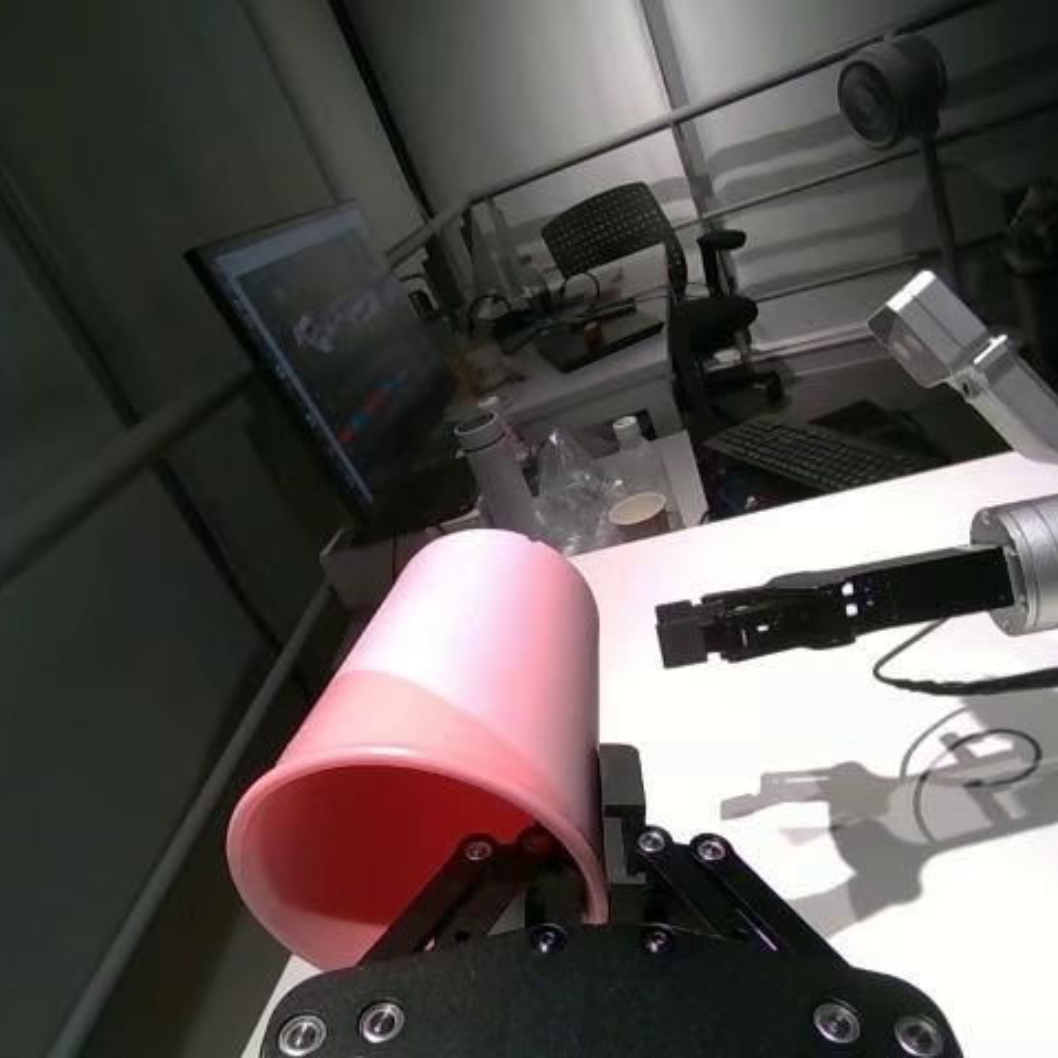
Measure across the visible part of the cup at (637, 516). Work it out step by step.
Actual size ≈ 6.5 cm
Endpoints: (612, 523), (665, 510)
Size in pixels = √((665 − 612)² + (523 − 510)²) = 55 px
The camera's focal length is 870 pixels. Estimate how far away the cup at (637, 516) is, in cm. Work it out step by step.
Distance = focal length × actual size / size in pixels = 870 × 6.5 / 55 = 102.8 cm
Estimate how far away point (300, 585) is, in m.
1.66
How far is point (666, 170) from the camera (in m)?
3.31
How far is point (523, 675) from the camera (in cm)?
16.3
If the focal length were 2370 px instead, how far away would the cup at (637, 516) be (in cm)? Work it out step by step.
Distance = focal length × actual size / size in pixels = 2370 × 6.5 / 55 = 280.1 cm
